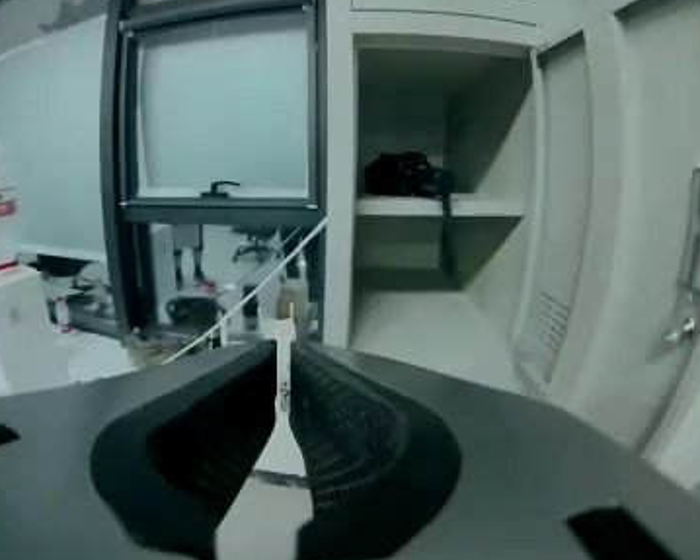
From the lens, pixel (242,151) is about 99.3cm away.
The photo places pixel (32,340) at a depth of 74.7cm.
Looking through the camera, pixel (92,328) is about 122.6cm away.
Pixel (110,145) sits 84.9cm from the camera.
In this image, the depth of pixel (221,188) is roughly 104.0cm.
Between pixel (242,151) and pixel (396,340), the distance is 91.3cm.
